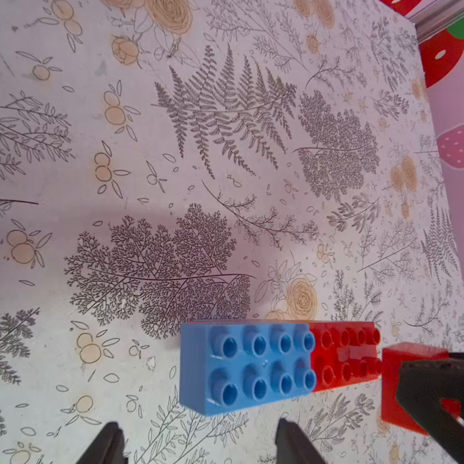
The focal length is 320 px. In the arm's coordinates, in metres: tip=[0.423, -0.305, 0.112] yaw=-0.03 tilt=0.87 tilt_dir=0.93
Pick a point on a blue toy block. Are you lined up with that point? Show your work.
Blue toy block: at (247, 360)
Going straight down, the gripper lands at: (102, 382)
Offset right in the picture ~ 0.034 m
Offset up in the picture ~ 0.015 m
Picture right, in the arm's axes = (cos(yaw), sin(yaw)) = (cos(-0.03), sin(-0.03)) = (1.000, -0.030)
Picture up, in the arm's axes = (-sin(yaw), cos(yaw)) = (0.030, 1.000)
Move = offset right * picture right + offset up * picture up = 0.034 * (1.000, -0.030) + 0.015 * (0.030, 1.000) = (0.034, 0.014) m
New position = tip + move = (0.423, -0.305) + (0.034, 0.014) = (0.457, -0.291) m
Distance to move = sqrt(0.034**2 + 0.014**2) = 0.037 m
Lined up (within 0.02 m)? 0.037 >= 0.02, so no
